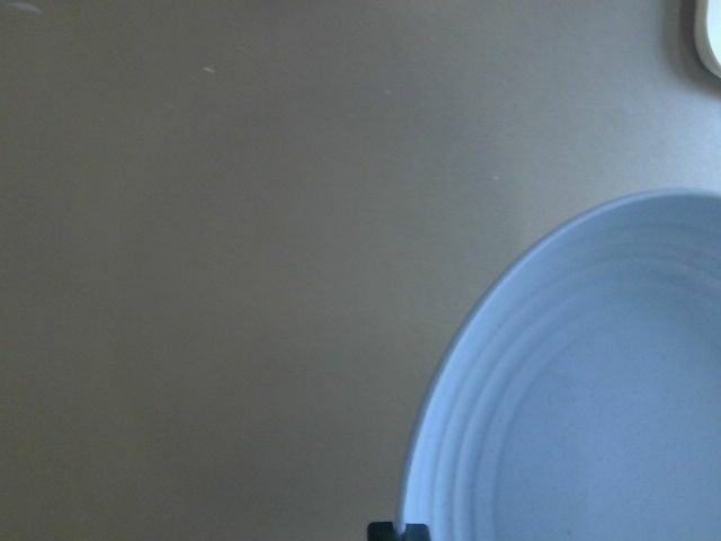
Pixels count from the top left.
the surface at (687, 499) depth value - 7.8 inches
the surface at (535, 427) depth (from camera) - 7.3 inches
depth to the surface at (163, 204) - 9.2 inches
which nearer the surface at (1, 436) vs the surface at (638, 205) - The surface at (638, 205)
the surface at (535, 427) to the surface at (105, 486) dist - 7.1 inches
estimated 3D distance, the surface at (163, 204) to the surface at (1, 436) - 4.5 inches
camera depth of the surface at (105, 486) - 8.8 inches
